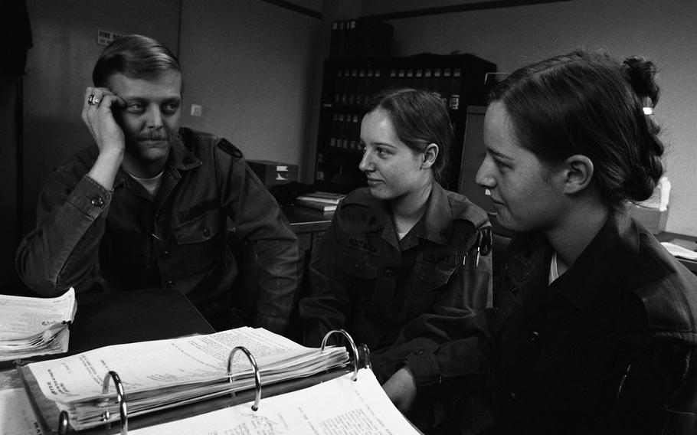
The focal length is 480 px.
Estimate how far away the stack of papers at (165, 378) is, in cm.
56.2
